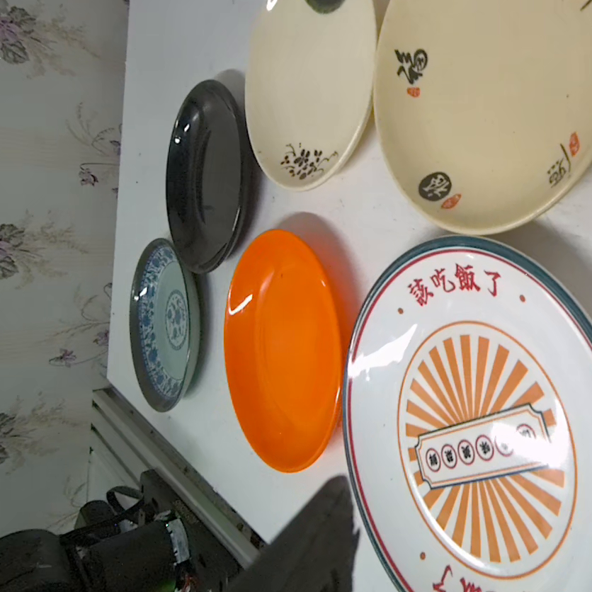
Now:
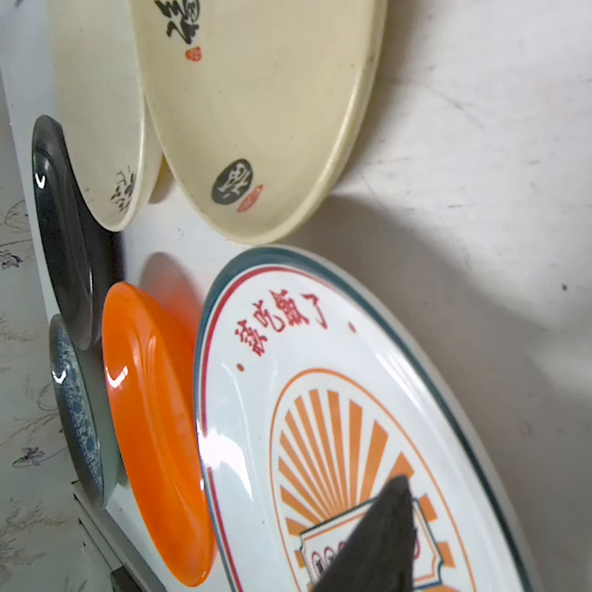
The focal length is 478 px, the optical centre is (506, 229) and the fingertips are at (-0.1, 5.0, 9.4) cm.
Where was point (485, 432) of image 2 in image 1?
out of view
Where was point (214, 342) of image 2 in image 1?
[388, 289]
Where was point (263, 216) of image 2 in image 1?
[469, 216]
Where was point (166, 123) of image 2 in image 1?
[386, 133]
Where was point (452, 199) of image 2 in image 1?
out of view
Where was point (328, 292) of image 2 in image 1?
[516, 273]
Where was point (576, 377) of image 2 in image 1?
out of view
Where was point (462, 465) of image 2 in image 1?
out of view
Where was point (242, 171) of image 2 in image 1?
[442, 180]
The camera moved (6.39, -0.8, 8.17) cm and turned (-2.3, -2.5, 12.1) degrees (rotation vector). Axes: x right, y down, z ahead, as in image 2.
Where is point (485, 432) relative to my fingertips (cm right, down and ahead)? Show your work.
Same point in image 1: out of view, so can't triangulate
Depth by eye ≈ 11.8 cm
Right of the camera ≈ -0.5 cm
Down from the camera ≈ 4.7 cm
From the fingertips = (right, down, depth) - fingertips = (-0.5, 4.7, 11.8) - (-0.1, 5.0, 9.4) = (-0.4, -0.3, 2.4) cm
Between the fingers? no
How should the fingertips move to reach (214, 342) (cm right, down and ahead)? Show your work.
Same point in image 1: (388, 289)
Lens distortion: small
Corrected for the turn = (388, 289) rotated by (2.3, 2.5, -12.1) degrees = (423, 290)
Disparity in x = 423 - 214 = 209 px
Pixels from centre = 423 - 506 = -83 px
Depth = (focal length × move right - pixels from centre × move ahead) / disparity = (478 × 6.39 - (-83) × 8.17) / 209 = (3054.42 - (-678.11)) / 209 = 3732.53 / 209 = 17.9 cm
Right of the camera ≈ -11.0 cm
Down from the camera ≈ 4.0 cm
From the fingertips = (right, down, depth) - fingertips = (-11.0, 4.0, 17.9) - (-0.1, 5.0, 9.4) = (-10.9, -1.0, 8.5) cm
Between the fingers? no
